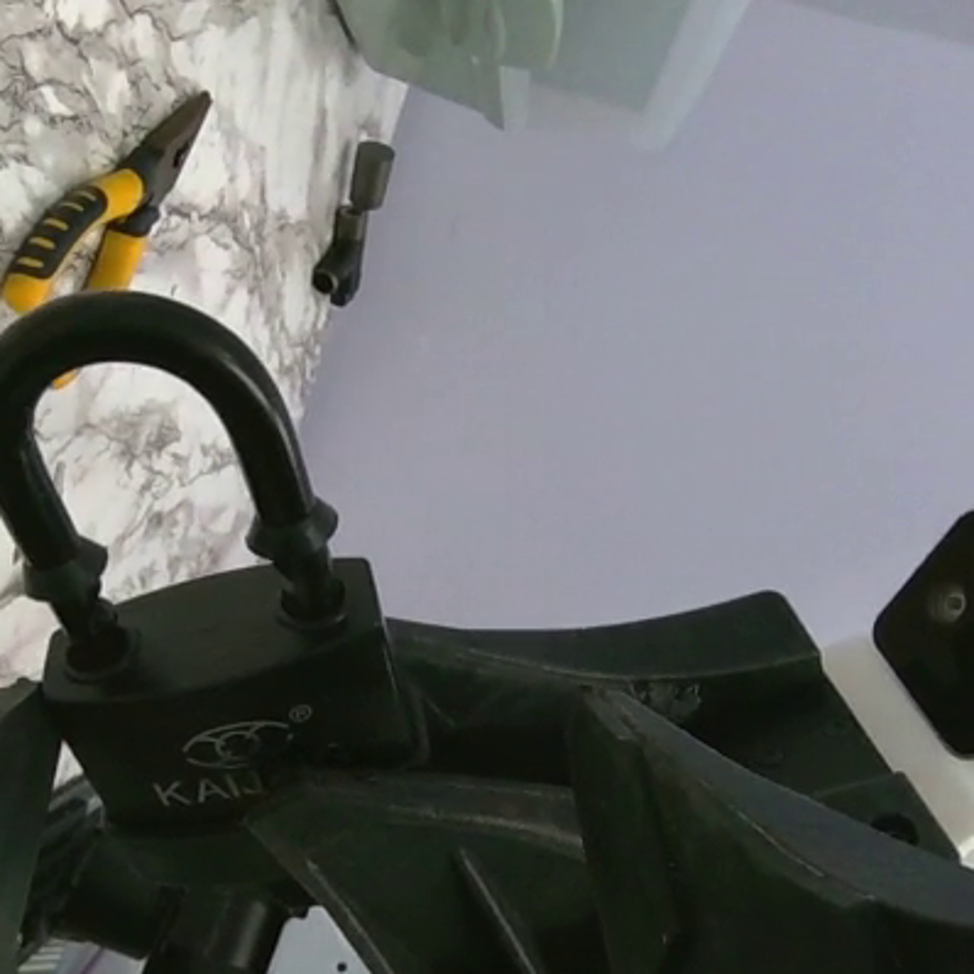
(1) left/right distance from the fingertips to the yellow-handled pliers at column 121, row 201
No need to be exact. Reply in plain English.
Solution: 8 cm left to line up with the yellow-handled pliers at column 121, row 201.
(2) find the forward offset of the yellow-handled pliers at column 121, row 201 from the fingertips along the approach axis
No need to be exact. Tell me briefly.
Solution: Roughly 26 cm.
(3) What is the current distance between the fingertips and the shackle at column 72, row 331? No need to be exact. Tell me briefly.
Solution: Close to 7 cm.
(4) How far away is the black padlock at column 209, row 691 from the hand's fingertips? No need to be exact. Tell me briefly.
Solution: Something like 2 cm.
